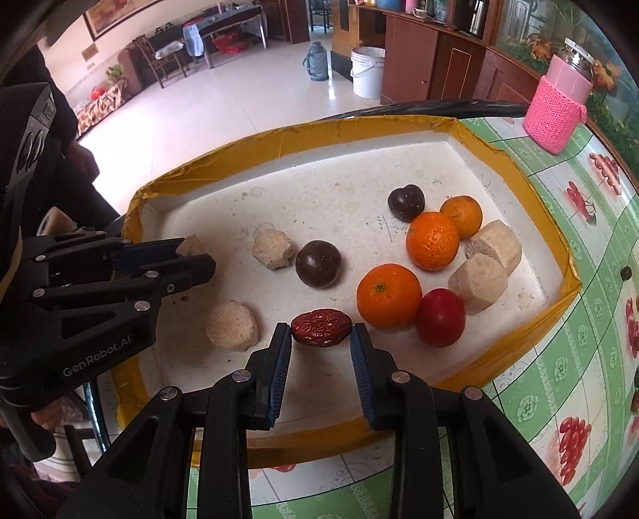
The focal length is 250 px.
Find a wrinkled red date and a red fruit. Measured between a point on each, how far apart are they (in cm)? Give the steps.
Wrinkled red date: pixel (320, 327), depth ~ 11.6 cm
Red fruit: pixel (440, 322), depth ~ 11.1 cm
Offset in the image plane ~ 6.1 cm
Depth offset = 11.6 - 11.1 = 0.5 cm
Total distance = sqrt(offset in the image plane**2 + depth offset**2) = sqrt(6.1**2 + 0.5**2) = 6.1 cm
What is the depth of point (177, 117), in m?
1.63
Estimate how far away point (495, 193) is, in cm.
16.1
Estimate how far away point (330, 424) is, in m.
0.11
